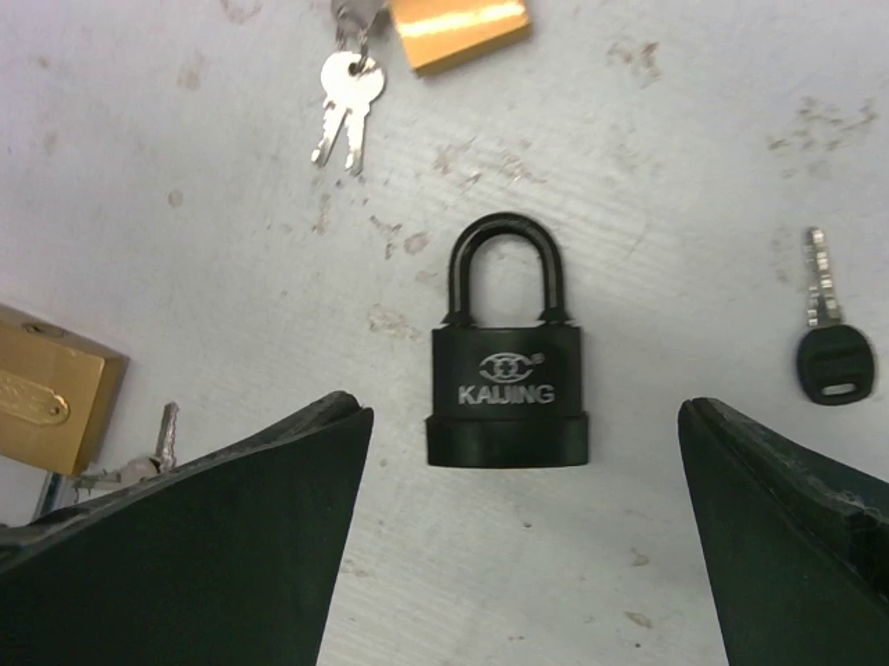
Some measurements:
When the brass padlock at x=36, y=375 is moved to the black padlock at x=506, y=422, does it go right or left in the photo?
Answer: right
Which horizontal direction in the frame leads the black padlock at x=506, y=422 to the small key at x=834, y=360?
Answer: right
